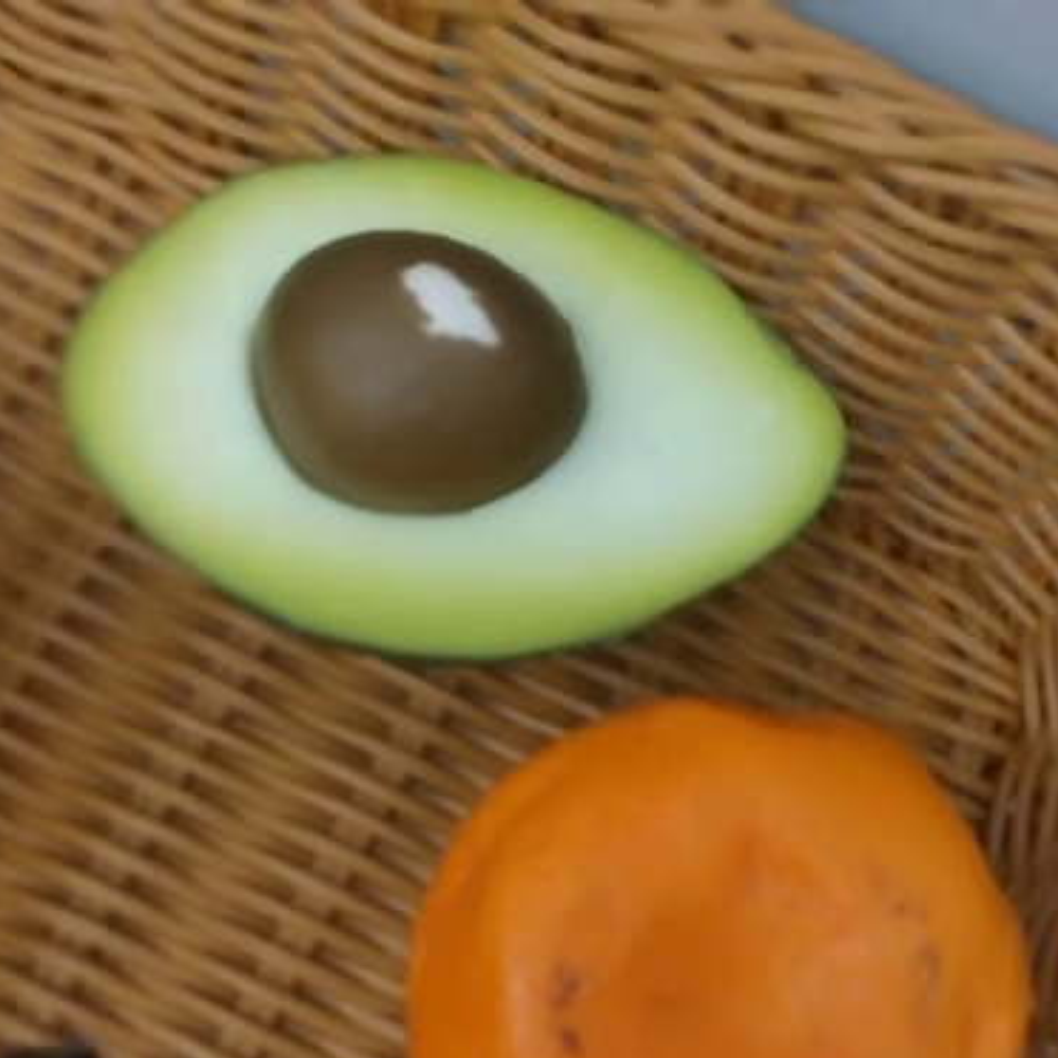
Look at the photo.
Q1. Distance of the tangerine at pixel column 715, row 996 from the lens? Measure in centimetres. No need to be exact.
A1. 19 cm

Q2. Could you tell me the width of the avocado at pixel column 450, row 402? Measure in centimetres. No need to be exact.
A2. 8 cm

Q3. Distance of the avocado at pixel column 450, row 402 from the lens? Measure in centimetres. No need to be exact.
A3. 20 cm

